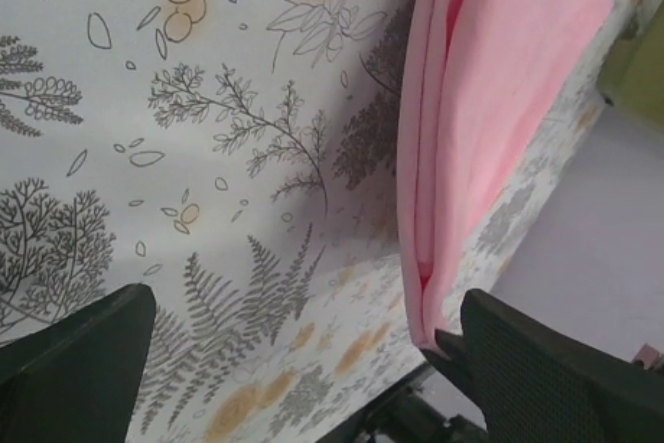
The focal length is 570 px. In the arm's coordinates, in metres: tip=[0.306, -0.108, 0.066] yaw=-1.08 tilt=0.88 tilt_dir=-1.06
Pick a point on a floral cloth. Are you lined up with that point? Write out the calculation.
Floral cloth: at (132, 80)
Where the gripper would land, going straight down: (171, 205)
Error right in the picture: about -0.002 m
Error up in the picture: about 0.047 m
Picture right, in the arm's axes = (cos(yaw), sin(yaw)) = (cos(-1.08), sin(-1.08)) = (0.471, -0.882)
Picture up, in the arm's axes = (-sin(yaw), cos(yaw)) = (0.882, 0.471)
Move = error right * picture right + error up * picture up = -0.002 * (0.471, -0.882) + 0.047 * (0.882, 0.471) = (0.041, 0.024) m
New position = tip + move = (0.306, -0.108) + (0.041, 0.024) = (0.347, -0.084) m
Length of the move = sqrt(0.041^2 + 0.024^2) = 0.048 m
Lined up (within 0.02 m)? 0.048 >= 0.02, so no
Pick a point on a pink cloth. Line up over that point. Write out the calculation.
Pink cloth: at (513, 0)
Where the gripper would land, going straight down: (171, 205)
Error right in the picture: about 0.156 m
Error up in the picture: about 0.014 m
Picture right, in the arm's axes = (cos(yaw), sin(yaw)) = (cos(-1.08), sin(-1.08)) = (0.471, -0.882)
Picture up, in the arm's axes = (-sin(yaw), cos(yaw)) = (0.882, 0.471)
Move = error right * picture right + error up * picture up = 0.156 * (0.471, -0.882) + 0.014 * (0.882, 0.471) = (0.086, -0.131) m
New position = tip + move = (0.306, -0.108) + (0.086, -0.131) = (0.392, -0.239) m
Length of the move = sqrt(0.086^2 + (-0.131)^2) = 0.157 m
Lined up already (within 0.02 m)? 0.157 >= 0.02, so no
